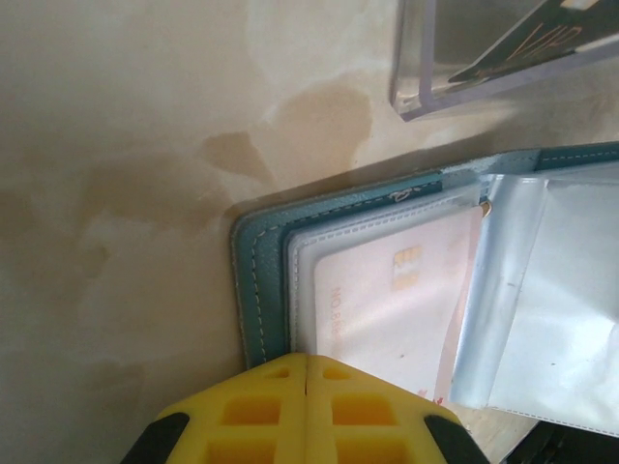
Has pixel (433, 240) got more than 7.7 inches of space between it and the camera?
=> Nope.
From the camera, how far is pixel (310, 67)?
=> 3 inches or so.
I need to know which of pixel (618, 129) and pixel (490, 279) is farther from the camera.
=> Probably pixel (618, 129).
How far are pixel (68, 401) and pixel (433, 240) from each other?
=> My estimate is 3 inches.
Depth of pixel (338, 282) from the viewer?
=> The camera is 3 inches from pixel (338, 282).
Pixel (338, 282) to pixel (464, 322), how far?
=> Estimated: 3 inches.
For this image, is the camera closer to pixel (464, 322) or not, when compared with pixel (68, 401)?
=> Nope.
